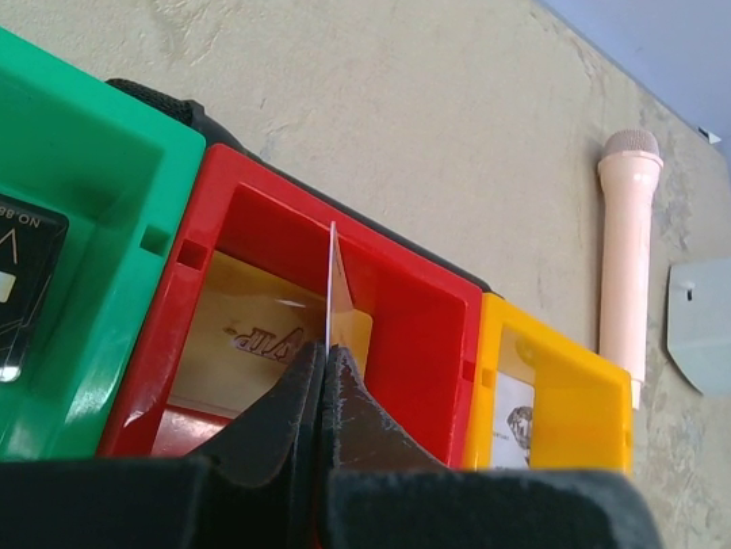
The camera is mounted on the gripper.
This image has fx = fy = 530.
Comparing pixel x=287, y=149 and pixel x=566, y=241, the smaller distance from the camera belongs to pixel x=287, y=149.
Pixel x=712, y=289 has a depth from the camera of 47.8 cm.
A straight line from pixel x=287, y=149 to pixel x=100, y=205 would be 10.4 cm long.
